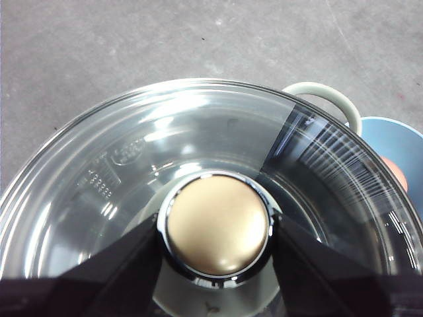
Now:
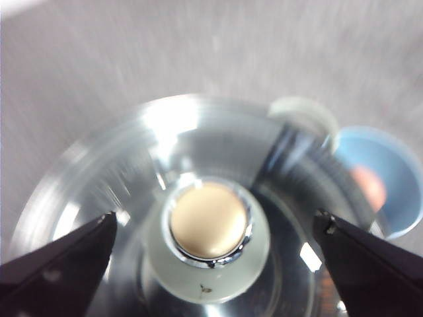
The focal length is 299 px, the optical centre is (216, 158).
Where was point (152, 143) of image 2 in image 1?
[148, 129]
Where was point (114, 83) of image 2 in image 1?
[108, 66]
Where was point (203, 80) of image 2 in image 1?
[206, 63]
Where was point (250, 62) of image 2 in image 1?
[256, 44]
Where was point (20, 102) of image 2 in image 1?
[6, 86]
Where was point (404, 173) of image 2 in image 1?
out of view
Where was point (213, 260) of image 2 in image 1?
[223, 278]
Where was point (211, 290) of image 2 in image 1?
[220, 309]
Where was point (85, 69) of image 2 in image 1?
[77, 50]
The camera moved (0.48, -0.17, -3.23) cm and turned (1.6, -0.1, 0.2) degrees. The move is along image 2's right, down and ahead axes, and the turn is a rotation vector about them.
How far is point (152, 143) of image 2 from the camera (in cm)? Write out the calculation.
Same point in image 1: (148, 129)
Lens distortion: small
Corrected for the turn = (148, 129) rotated by (-1.6, 0.1, -0.2) degrees = (149, 138)
Disparity in y = 138 - 143 = -5 px, too small to triangulate
Estimated depth ≈ 24.1 cm
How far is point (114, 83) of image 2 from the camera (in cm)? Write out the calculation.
Same point in image 1: (108, 66)
Lens distortion: small
Corrected for the turn = (108, 66) rotated by (-1.6, 0.1, -0.2) degrees = (109, 75)
Disparity in y = 75 - 83 = -8 px, too small to triangulate
Estimated depth ≈ 43.2 cm
